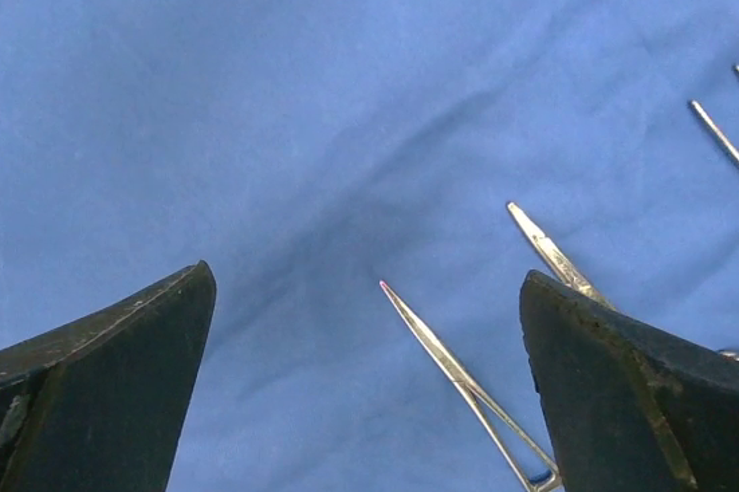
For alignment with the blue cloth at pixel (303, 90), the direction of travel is left.
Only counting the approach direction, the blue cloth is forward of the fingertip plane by 9 cm.
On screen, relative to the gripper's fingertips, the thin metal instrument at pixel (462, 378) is lower.
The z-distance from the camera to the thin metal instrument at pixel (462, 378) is 24 cm.
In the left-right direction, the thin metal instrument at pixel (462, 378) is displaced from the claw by 4 cm to the right.
